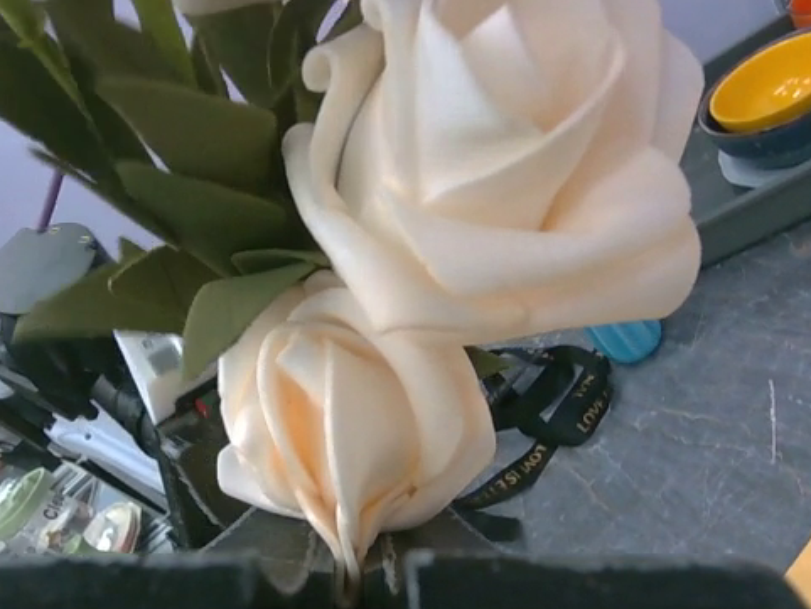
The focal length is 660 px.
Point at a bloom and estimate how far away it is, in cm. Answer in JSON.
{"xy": [489, 186], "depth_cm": 8.3}
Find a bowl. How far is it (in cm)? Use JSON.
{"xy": [800, 71], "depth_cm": 58.8}
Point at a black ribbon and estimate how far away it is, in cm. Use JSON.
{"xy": [575, 375], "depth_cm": 61.4}
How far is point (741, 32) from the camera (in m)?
0.786
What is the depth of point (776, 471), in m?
0.432
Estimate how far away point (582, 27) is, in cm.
8.4
